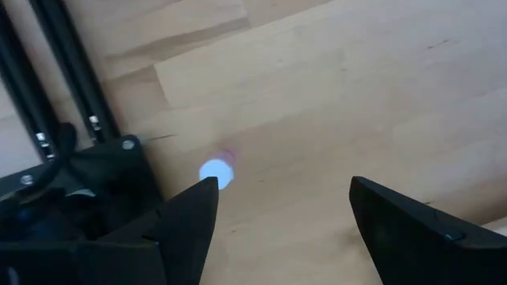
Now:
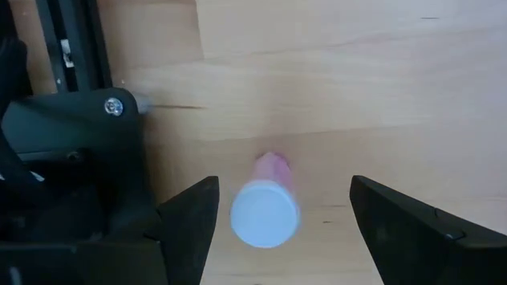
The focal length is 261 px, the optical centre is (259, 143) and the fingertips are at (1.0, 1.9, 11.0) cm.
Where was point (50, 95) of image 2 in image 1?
[90, 147]
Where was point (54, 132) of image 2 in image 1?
[98, 168]
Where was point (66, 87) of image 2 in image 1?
[98, 141]
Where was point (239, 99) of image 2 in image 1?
[196, 125]
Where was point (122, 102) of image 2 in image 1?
[132, 141]
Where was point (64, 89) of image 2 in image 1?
[98, 142]
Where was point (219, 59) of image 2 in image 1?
[179, 105]
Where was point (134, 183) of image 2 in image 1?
[148, 184]
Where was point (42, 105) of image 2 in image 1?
[87, 154]
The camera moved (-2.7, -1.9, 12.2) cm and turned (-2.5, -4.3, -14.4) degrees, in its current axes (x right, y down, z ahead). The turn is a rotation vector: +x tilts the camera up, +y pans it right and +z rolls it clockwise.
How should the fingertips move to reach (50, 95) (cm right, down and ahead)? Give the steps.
Same point in image 1: (90, 147)
Lens distortion: small
With the camera's turn undone = (90, 147) rotated by (2.5, 4.3, 14.4) degrees = (121, 98)
Parallax in x = 121 - 50 = 71 px
Pixels from centre = 121 - 259 = -138 px
Depth = (focal length * move right - pixels from centre * move ahead) / parallax = (261 * (-2.7) - (-138) * 12.2) / 71 = (-704.7 - (-1683.6)) / 71 = 978.9 / 71 = 13.8 cm
Right of the camera: about -11.2 cm
Down from the camera: about -2.6 cm
From the fingertips = (right, down, depth) - fingertips = (-11.2, -2.6, 13.8) - (1.0, 1.9, 11.0) = (-12.2, -4.5, 2.8) cm
Would the fingertips close on that exact spot? no
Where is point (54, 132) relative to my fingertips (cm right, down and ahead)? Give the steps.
Same point in image 1: (98, 168)
Lens distortion: small
With the camera's turn undone = (98, 168) rotated by (2.5, 4.3, 14.4) degrees = (124, 119)
Parallax in x = 124 - 54 = 70 px
Pixels from centre = 124 - 259 = -135 px
Depth = (focal length * move right - pixels from centre * move ahead) / parallax = (261 * (-2.7) - (-135) * 12.2) / 70 = (-704.7 - (-1647)) / 70 = 942.3 / 70 = 13.5 cm
Right of the camera = (x - centre x) * depth / focal length = (54 - 259) * 13.5 / 261 = -10.6 cm
Down from the camera = (y - centre y) * depth / focal length = (132 - 143) * 13.5 / 261 = -0.6 cm
From the fingertips = (right, down, depth) - fingertips = (-10.6, -0.6, 13.5) - (1.0, 1.9, 11.0) = (-11.6, -2.5, 2.5) cm
Would the fingertips close on that exact spot? no
